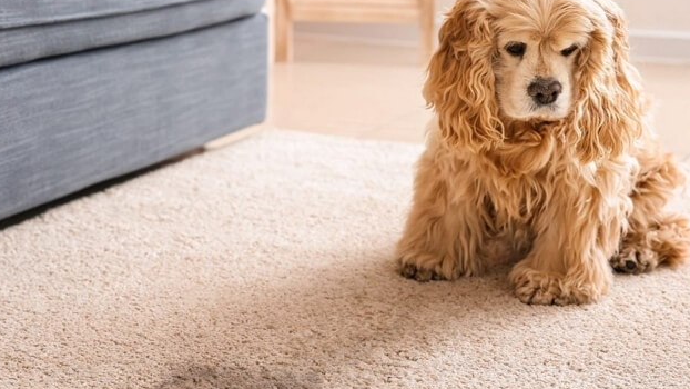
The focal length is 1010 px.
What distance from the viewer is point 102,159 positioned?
2.30m

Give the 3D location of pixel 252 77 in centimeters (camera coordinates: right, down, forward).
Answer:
(-26, -33, 282)

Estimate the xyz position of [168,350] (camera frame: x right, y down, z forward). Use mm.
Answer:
(-273, 240, 1559)

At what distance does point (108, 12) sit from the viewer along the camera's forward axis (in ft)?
7.24

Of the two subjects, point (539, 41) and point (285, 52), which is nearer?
point (539, 41)

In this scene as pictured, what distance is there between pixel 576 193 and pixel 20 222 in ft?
3.78

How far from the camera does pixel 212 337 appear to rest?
5.30ft

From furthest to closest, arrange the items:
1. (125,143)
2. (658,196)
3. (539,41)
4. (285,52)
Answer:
(285,52) > (125,143) > (658,196) > (539,41)

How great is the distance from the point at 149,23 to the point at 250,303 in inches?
35.1

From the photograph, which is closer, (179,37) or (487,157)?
(487,157)

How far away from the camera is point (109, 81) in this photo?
2293 millimetres

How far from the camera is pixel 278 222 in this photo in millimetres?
2216

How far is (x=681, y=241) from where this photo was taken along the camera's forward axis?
197cm

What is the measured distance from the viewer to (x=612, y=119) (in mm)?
1742

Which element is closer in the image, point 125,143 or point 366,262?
point 366,262

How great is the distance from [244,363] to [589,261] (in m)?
0.67

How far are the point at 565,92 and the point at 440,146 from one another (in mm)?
274

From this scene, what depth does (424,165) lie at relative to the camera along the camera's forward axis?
6.33 ft

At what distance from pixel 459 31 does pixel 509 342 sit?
0.53 m

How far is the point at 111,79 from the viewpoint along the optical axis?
2.30 meters

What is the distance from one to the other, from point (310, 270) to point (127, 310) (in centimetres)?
38

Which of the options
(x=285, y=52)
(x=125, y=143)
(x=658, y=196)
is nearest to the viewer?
(x=658, y=196)

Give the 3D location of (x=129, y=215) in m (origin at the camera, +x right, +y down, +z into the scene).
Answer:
(-0.48, 0.05, 2.23)
